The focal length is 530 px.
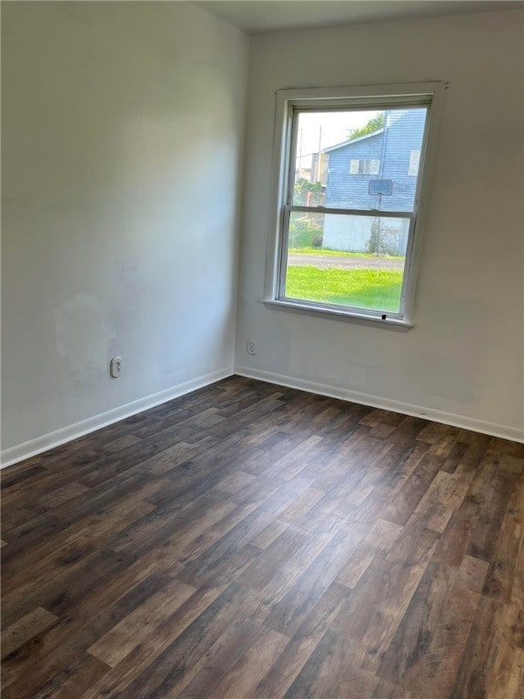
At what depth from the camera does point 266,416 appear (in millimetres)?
3676

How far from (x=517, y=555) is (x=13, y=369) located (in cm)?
253

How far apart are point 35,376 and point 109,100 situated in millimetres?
1576

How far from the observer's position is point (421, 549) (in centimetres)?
232

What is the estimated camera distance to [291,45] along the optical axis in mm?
3820

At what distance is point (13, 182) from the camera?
2.52m

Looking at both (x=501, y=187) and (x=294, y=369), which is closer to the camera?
(x=501, y=187)

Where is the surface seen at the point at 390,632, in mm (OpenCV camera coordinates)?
(445, 976, 1833)

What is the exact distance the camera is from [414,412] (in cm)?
388

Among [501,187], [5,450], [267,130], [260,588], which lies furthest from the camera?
[267,130]

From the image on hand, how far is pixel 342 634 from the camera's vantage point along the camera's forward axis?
1805 mm

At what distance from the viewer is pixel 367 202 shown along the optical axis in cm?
383

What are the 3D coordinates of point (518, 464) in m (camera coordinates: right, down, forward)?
(1.54, 0.69, 3.20)

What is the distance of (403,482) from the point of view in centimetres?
290

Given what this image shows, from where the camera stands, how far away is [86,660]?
162 cm

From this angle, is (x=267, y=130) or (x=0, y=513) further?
(x=267, y=130)

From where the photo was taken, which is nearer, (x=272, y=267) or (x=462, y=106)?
(x=462, y=106)

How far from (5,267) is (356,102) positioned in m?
2.60

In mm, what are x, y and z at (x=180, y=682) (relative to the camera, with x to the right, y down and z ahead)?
(-242, 988, 1576)

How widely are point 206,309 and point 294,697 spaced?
292 cm

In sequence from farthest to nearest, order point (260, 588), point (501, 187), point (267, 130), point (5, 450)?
1. point (267, 130)
2. point (501, 187)
3. point (5, 450)
4. point (260, 588)

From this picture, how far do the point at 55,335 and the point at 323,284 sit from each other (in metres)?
2.07

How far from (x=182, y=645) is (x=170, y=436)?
1.64m
